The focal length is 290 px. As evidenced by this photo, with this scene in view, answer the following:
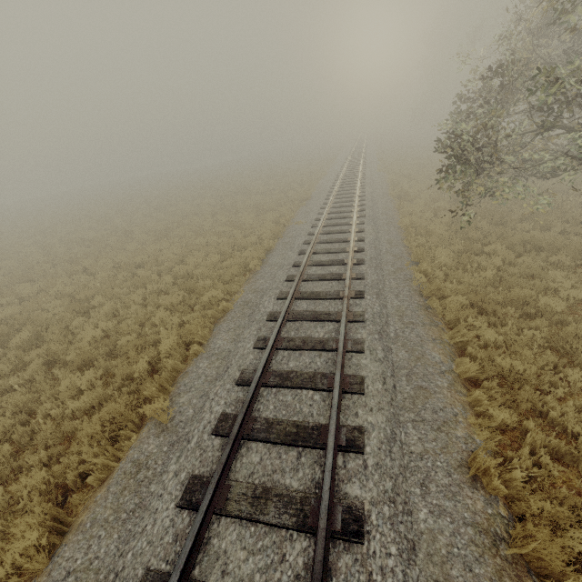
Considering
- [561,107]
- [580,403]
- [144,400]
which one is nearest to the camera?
[580,403]

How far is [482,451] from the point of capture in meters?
4.42

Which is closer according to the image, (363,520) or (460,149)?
(363,520)

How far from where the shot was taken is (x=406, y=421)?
15.8 feet

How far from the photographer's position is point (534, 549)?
330cm

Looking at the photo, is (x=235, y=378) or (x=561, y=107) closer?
(x=235, y=378)

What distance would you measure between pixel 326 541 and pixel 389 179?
22438 mm

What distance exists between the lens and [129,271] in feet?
43.0

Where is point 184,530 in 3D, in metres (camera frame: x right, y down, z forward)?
(-1.38, 3.10, 3.76)

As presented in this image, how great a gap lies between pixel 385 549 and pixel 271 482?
1588 mm

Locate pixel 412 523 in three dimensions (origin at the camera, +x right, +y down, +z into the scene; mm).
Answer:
(1508, 2887, 3615)

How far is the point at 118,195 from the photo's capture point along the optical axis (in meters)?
34.9

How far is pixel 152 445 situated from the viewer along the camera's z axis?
508cm

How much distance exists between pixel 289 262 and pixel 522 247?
793 centimetres

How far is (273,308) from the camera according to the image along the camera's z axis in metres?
8.11

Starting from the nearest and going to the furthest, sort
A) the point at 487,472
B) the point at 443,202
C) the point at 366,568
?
the point at 366,568, the point at 487,472, the point at 443,202

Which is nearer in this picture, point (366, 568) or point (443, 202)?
point (366, 568)

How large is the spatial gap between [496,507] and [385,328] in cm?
368

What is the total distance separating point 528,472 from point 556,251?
8.49 metres

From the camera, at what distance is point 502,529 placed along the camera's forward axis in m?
3.53

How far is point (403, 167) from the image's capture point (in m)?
26.0

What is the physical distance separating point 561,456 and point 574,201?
13.3 metres

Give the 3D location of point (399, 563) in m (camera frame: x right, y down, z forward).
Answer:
(1.21, 3.04, 3.24)
